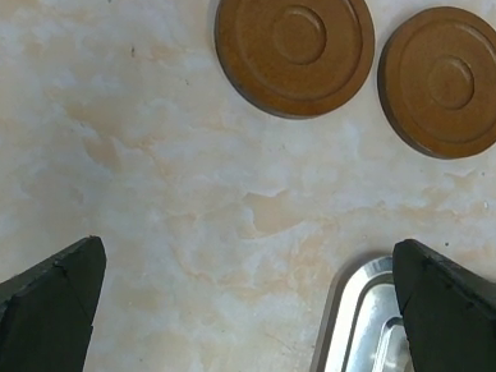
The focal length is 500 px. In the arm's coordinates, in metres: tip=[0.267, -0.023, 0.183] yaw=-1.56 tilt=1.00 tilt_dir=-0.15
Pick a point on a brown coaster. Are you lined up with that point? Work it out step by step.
Brown coaster: pixel (294, 22)
Spot straight below the gripper: (186, 247)
Gap right in the picture ≈ 0.069 m
Gap up in the picture ≈ 0.147 m
Picture right, in the arm's axes = (cos(yaw), sin(yaw)) = (cos(-1.56), sin(-1.56)) = (0.011, -1.000)
Picture up, in the arm's axes = (-sin(yaw), cos(yaw)) = (1.000, 0.011)
Move = gap right · picture right + gap up · picture up = 0.069 · (0.011, -1.000) + 0.147 · (1.000, 0.011) = (0.148, -0.067) m
Goal = tip + move = (0.267, -0.023) + (0.148, -0.067) = (0.415, -0.090) m
Distance to move = √(0.148² + (-0.067)²) = 0.162 m
Lined up (within 0.02 m)? 0.162 ≥ 0.02, so no
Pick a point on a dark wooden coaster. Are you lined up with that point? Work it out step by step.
Dark wooden coaster: pixel (448, 86)
Spot straight below the gripper: (186, 247)
Gap right in the picture ≈ 0.186 m
Gap up in the picture ≈ 0.115 m
Picture right, in the arm's axes = (cos(yaw), sin(yaw)) = (cos(-1.56), sin(-1.56)) = (0.011, -1.000)
Picture up, in the arm's axes = (-sin(yaw), cos(yaw)) = (1.000, 0.011)
Move = gap right · picture right + gap up · picture up = 0.186 · (0.011, -1.000) + 0.115 · (1.000, 0.011) = (0.117, -0.185) m
Goal = tip + move = (0.267, -0.023) + (0.117, -0.185) = (0.384, -0.208) m
Distance to move = √(0.117² + (-0.185)²) = 0.219 m
Lined up (within 0.02 m)? 0.219 ≥ 0.02, so no
